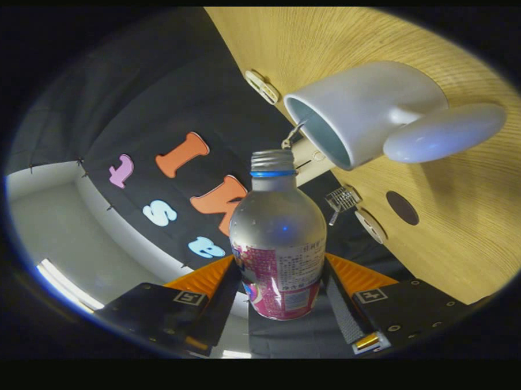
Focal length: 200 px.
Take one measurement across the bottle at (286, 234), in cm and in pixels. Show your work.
Real span ≈ 5.5 cm
Endpoints: (229, 234), (326, 234)
Span in pixels = 326 - 229 = 97 px
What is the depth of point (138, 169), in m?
0.696
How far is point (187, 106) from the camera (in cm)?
57.5
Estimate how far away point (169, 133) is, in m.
0.625
